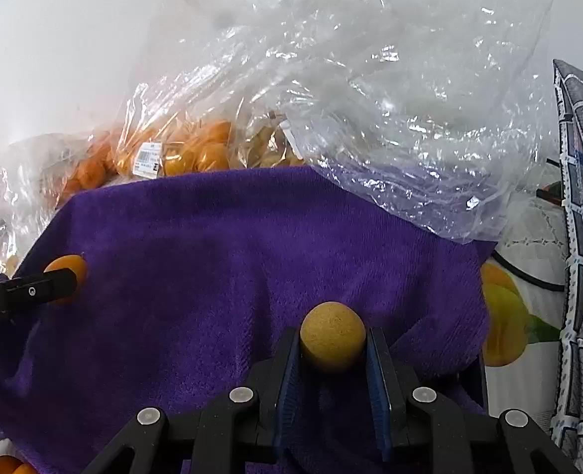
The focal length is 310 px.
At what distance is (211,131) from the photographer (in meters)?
0.280

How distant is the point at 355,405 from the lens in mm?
110

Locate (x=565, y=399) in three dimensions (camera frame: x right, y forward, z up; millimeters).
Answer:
(110, 73, -66)

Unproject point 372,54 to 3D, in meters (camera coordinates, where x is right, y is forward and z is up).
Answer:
(0.051, 0.180, 0.128)

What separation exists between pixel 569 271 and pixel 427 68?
0.475 ft

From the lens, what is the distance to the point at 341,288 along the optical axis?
0.505ft

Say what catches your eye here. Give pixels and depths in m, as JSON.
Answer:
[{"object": "kumquat", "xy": [70, 271], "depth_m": 0.173}, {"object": "small round yellow fruit", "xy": [333, 337], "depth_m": 0.105}]

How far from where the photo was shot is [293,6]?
0.222m

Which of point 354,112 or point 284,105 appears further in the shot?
point 284,105

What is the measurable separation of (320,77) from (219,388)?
0.689ft

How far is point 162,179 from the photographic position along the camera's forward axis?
0.727ft

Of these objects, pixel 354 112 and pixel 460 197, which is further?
pixel 354 112

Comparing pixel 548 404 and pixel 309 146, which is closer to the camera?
pixel 548 404

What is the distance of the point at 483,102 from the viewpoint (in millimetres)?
137

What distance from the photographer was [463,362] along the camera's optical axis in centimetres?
9.0

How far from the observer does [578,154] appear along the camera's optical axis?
0.428 feet

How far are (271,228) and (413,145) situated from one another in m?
0.103

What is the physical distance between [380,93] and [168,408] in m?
0.223
